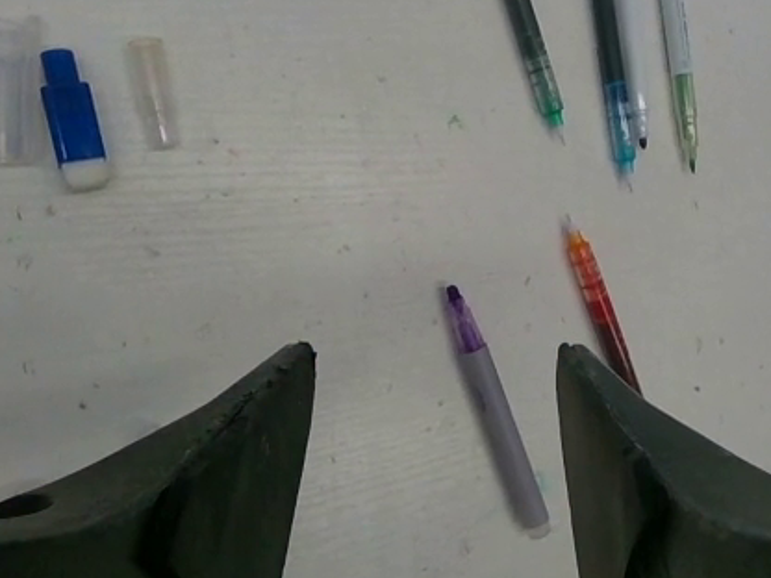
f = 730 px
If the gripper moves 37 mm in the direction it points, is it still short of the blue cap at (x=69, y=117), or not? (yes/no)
yes
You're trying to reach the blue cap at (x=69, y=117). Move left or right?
Left.
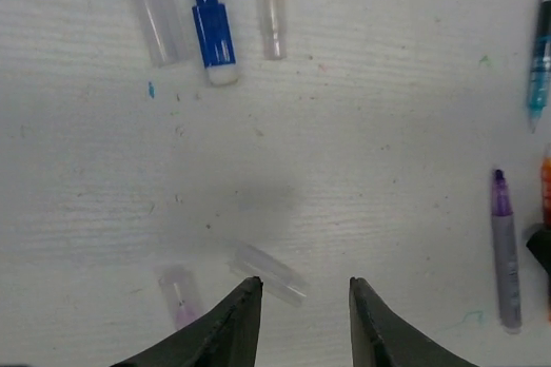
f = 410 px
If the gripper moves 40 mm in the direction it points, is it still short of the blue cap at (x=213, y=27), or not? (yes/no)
yes
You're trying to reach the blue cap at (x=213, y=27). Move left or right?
Left.
